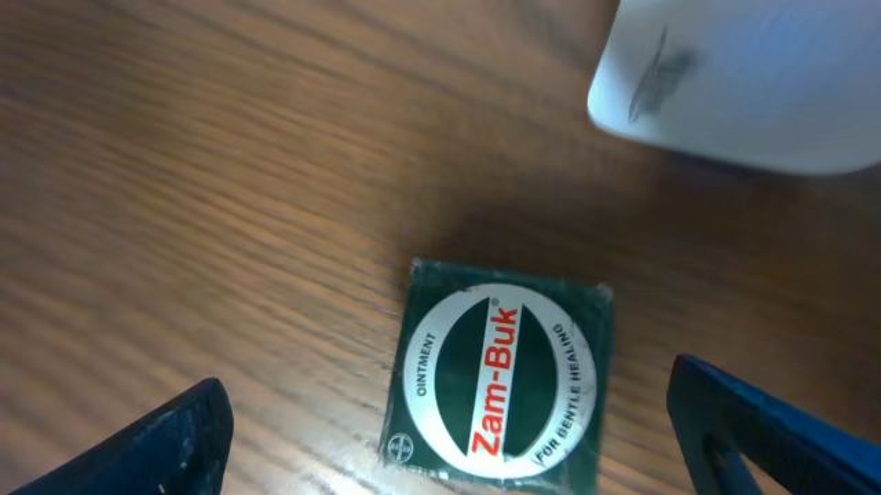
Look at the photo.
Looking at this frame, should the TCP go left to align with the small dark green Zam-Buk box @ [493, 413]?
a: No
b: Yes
a
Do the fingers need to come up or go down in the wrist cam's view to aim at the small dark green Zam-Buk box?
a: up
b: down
b
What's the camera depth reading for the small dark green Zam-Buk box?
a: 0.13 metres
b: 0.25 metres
a
